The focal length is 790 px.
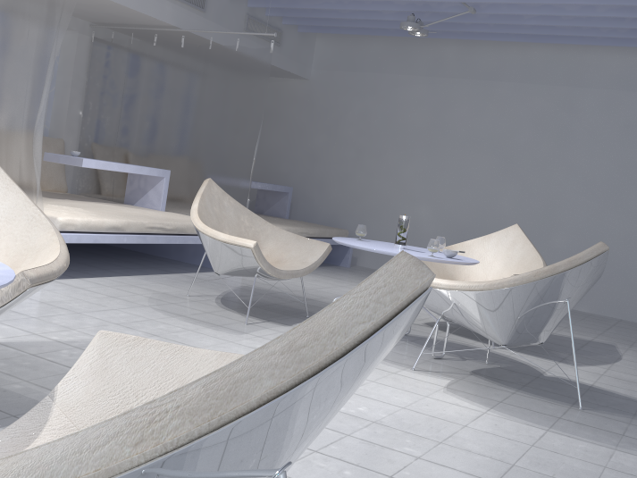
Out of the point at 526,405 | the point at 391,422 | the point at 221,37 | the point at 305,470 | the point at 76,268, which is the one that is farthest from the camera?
the point at 221,37

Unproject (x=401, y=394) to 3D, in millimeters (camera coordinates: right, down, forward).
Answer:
(348, 653, 3377)

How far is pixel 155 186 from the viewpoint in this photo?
675 cm

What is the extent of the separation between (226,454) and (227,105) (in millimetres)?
5963

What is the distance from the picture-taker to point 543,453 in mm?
2872

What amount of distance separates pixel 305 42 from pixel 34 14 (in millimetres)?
4692

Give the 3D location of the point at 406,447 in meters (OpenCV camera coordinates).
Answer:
(0.29, 0.69, 2.68)

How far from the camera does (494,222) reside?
816 cm

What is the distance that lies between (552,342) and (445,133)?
135 inches

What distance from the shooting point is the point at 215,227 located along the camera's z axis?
188 inches

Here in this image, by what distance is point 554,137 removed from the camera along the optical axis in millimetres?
7896

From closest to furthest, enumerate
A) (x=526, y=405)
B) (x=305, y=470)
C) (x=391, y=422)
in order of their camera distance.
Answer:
(x=305, y=470)
(x=391, y=422)
(x=526, y=405)

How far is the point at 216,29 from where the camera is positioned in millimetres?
7362

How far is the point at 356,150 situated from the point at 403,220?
4.45 metres

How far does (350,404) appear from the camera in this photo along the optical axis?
10.1 feet

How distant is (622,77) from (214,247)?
4.98 metres

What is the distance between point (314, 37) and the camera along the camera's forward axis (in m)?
9.03

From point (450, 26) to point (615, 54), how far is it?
1.59 m

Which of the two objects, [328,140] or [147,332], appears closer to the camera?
[147,332]

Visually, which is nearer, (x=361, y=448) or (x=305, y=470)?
(x=305, y=470)

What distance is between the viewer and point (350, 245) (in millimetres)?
4226

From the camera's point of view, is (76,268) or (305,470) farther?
(76,268)

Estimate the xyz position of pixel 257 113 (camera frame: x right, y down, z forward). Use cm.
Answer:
(-50, -103, 645)
